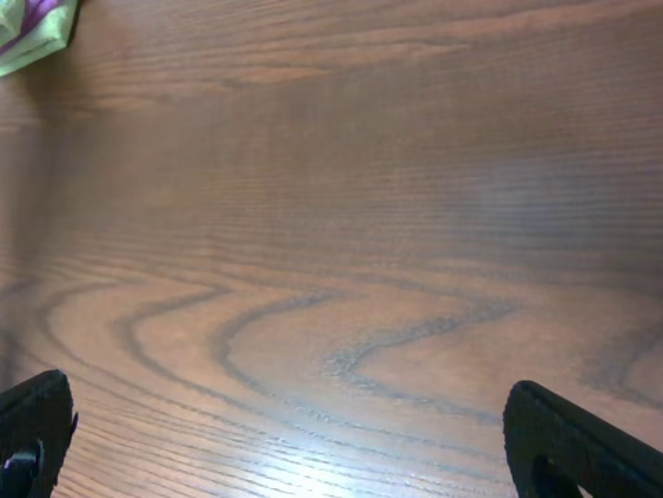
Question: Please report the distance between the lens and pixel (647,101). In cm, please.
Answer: 27 cm.

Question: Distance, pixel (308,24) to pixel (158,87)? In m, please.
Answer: 0.16 m.

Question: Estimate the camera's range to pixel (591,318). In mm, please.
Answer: 247 mm.

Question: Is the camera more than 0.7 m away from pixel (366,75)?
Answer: No.

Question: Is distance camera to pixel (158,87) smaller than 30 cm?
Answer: No.

